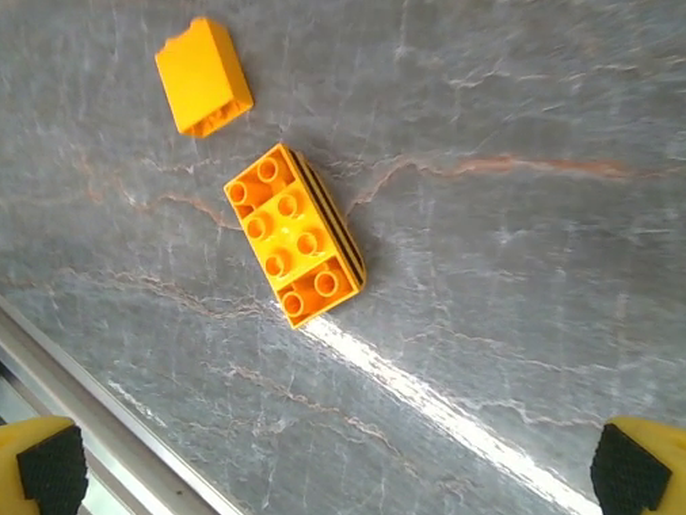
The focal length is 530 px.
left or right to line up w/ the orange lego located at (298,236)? left
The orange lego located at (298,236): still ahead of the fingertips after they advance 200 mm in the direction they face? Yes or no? no
